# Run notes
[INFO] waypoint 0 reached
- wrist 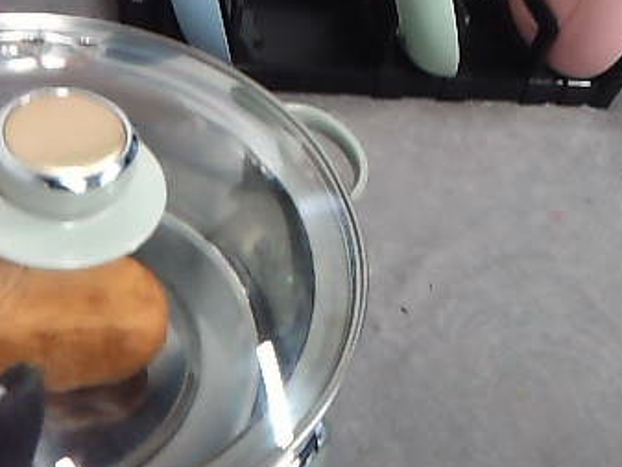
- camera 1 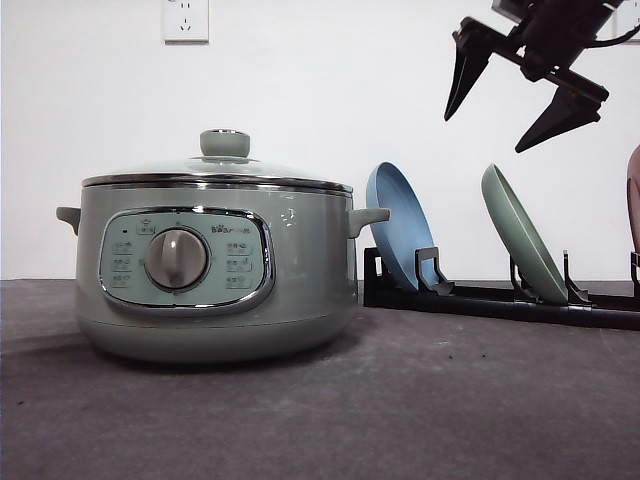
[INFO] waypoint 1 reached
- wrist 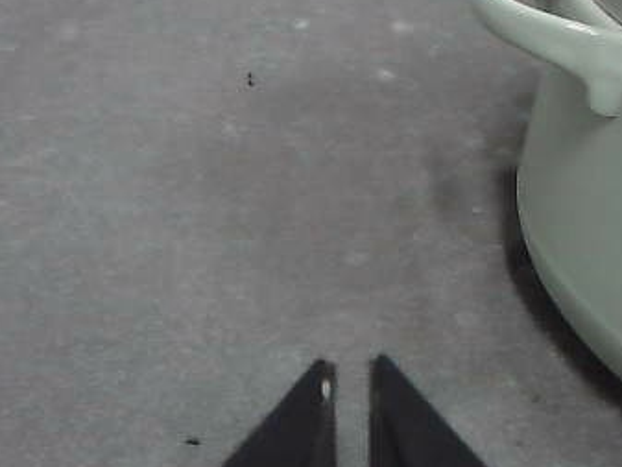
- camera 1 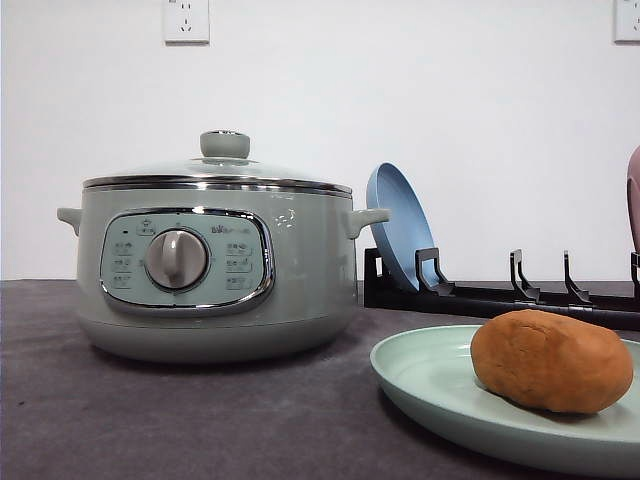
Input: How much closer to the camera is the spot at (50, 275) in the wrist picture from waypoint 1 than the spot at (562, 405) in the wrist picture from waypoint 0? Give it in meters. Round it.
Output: 0.18 metres
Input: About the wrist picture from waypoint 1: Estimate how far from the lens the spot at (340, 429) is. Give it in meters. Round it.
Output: About 0.27 metres
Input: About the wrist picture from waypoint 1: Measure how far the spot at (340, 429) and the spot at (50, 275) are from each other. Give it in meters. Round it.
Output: About 0.13 metres
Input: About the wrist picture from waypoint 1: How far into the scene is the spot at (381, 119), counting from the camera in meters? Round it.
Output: About 0.44 metres
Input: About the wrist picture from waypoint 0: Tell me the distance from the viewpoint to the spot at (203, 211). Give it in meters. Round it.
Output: About 0.44 metres
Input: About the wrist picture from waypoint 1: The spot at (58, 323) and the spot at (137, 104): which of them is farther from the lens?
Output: The spot at (137, 104)
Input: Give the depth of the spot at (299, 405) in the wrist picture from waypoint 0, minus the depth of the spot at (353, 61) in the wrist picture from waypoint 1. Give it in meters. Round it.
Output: -0.18 metres
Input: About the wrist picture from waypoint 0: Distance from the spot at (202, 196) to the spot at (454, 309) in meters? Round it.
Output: About 0.19 metres
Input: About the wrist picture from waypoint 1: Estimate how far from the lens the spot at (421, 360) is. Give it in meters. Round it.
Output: About 0.30 metres
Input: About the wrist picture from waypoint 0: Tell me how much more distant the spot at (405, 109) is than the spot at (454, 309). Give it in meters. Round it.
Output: About 0.11 metres
